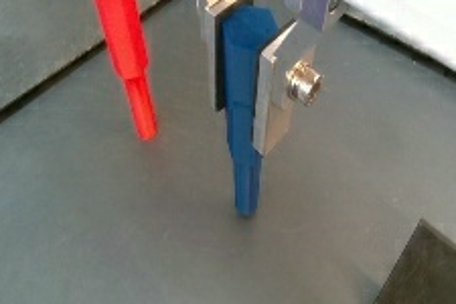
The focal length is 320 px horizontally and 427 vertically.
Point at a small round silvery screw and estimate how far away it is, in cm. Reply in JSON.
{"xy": [305, 84], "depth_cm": 11.3}
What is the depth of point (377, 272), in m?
0.18
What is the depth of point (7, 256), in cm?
19.8
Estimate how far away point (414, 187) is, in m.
0.21
